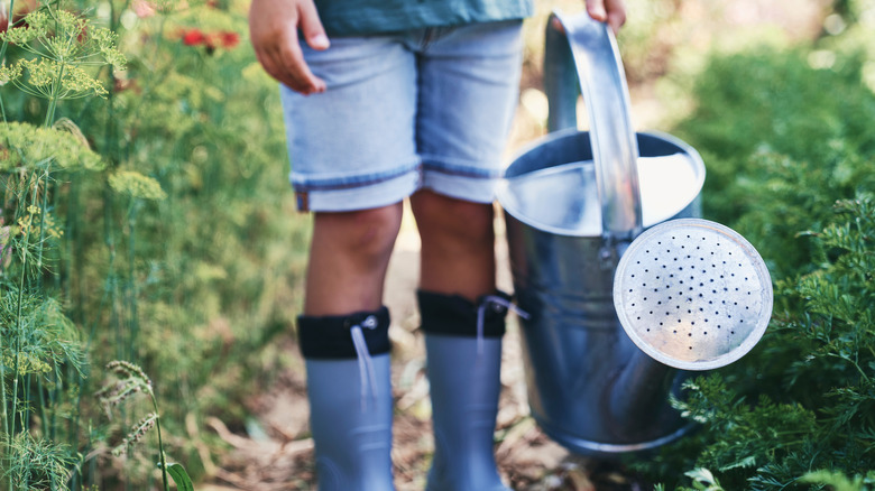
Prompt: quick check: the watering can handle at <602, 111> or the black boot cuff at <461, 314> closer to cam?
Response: Pretty sure it's the watering can handle.

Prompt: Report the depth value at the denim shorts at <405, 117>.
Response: It's about 111.7 cm away.

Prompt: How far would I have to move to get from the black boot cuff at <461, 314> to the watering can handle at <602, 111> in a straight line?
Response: That's roughly 31.0 cm.

